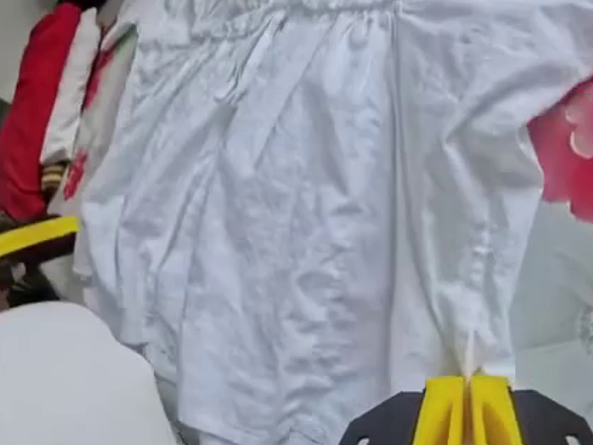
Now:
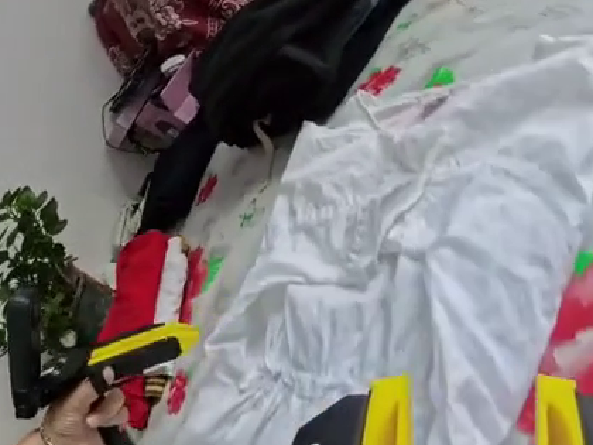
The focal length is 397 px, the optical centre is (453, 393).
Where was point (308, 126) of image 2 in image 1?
out of view
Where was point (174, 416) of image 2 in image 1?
[70, 201]
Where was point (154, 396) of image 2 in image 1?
[51, 188]
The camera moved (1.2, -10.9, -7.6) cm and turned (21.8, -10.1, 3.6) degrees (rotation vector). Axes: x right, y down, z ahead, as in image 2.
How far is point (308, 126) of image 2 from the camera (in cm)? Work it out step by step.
Same point in image 1: out of view, so can't triangulate
Depth by eye ~ 47.6 cm
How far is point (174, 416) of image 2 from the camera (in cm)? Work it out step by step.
Same point in image 1: (70, 201)
Lens distortion: too large to triangulate
Depth by eye ~ 59.5 cm
